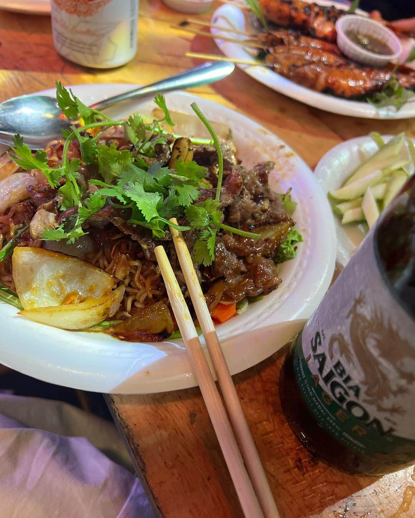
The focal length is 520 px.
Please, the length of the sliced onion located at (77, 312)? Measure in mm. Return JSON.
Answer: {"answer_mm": 53}
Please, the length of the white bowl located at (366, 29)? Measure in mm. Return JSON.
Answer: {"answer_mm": 71}
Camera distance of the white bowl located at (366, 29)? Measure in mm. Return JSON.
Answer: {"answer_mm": 540}
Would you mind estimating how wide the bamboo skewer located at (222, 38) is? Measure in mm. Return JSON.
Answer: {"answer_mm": 3}
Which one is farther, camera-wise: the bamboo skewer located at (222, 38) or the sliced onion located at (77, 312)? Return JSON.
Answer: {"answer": "bamboo skewer"}
